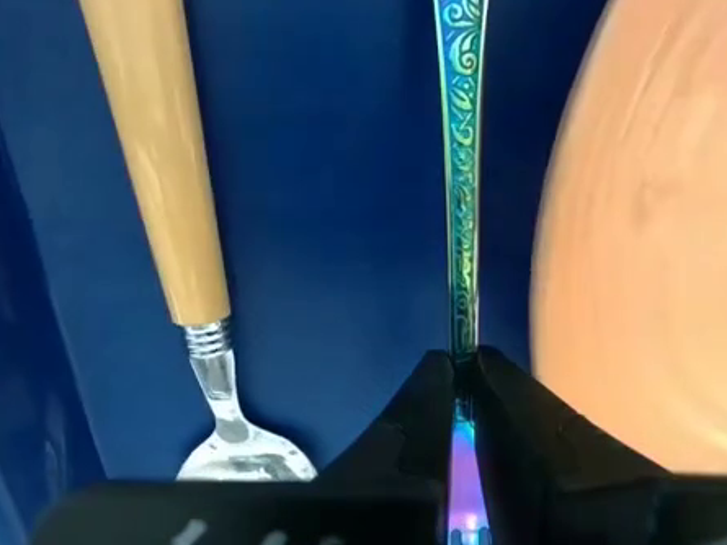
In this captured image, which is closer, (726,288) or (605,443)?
(605,443)

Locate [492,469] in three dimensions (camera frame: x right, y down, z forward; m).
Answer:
(0.019, 0.029, 0.076)

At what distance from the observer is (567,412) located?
2.91 inches

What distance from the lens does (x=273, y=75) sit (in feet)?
0.377

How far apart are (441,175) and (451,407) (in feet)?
0.207

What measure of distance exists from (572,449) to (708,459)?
0.130 m

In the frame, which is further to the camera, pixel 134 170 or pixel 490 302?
pixel 490 302

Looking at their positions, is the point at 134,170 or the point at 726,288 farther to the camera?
the point at 726,288

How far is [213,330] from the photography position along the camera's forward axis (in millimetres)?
126

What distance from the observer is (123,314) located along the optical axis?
0.129 metres

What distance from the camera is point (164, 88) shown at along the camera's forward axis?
10.5 centimetres

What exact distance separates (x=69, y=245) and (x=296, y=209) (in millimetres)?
51

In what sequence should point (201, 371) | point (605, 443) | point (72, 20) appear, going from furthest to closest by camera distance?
point (201, 371) > point (72, 20) > point (605, 443)

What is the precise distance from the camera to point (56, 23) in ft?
0.353

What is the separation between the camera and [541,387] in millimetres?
84

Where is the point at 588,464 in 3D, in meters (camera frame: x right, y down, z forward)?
(0.026, 0.022, 0.059)

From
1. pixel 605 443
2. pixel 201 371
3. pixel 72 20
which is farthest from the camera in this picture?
pixel 201 371

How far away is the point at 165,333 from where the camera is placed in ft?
0.431

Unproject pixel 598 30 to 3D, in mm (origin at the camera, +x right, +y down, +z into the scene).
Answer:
(52, -54, 113)

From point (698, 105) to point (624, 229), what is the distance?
0.109 ft

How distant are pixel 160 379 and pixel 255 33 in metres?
0.085

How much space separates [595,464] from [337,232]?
0.083 m

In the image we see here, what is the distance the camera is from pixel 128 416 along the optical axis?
0.458 feet
